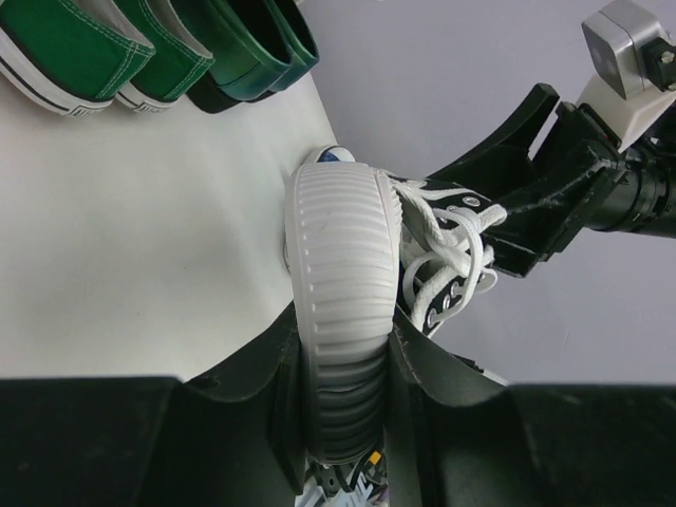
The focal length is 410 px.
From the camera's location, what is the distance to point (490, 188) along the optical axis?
314 millimetres

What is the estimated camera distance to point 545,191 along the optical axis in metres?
0.24

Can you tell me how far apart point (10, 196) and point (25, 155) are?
0.112 ft

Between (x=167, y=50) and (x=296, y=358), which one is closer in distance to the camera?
(x=296, y=358)

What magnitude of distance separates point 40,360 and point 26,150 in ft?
0.47

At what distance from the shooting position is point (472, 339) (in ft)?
2.41

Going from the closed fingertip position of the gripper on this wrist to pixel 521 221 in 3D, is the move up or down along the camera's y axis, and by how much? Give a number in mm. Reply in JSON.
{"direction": "up", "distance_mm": 40}

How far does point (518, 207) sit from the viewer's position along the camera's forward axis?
0.819ft

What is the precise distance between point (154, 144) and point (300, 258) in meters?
0.33

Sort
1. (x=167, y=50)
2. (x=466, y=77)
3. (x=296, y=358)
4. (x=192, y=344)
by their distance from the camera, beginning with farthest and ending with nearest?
(x=466, y=77) > (x=192, y=344) > (x=167, y=50) > (x=296, y=358)

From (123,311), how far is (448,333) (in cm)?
58.1

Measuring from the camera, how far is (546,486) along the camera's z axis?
0.03 metres

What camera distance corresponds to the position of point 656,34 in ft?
0.69

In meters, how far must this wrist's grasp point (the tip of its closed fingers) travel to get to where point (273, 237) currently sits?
0.34

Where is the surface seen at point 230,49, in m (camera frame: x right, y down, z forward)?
(-0.107, -0.195, 0.389)

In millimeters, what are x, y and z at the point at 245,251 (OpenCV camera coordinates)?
(-102, -2, 433)

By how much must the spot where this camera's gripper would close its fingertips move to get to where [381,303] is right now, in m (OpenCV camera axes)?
(0.009, -0.006, -0.042)

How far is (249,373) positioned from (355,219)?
0.05 meters

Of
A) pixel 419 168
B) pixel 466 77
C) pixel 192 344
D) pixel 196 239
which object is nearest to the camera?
pixel 192 344

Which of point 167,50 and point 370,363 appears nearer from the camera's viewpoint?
point 370,363

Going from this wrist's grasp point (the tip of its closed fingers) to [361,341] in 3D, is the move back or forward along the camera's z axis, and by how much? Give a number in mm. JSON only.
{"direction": "back", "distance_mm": 44}

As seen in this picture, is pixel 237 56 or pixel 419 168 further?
pixel 419 168

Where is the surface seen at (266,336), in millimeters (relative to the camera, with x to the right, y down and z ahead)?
(-19, 21, 103)

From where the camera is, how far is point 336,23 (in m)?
0.71

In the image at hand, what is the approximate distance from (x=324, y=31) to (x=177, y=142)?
45.2 centimetres

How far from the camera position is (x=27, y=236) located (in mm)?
264

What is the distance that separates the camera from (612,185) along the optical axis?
232 millimetres
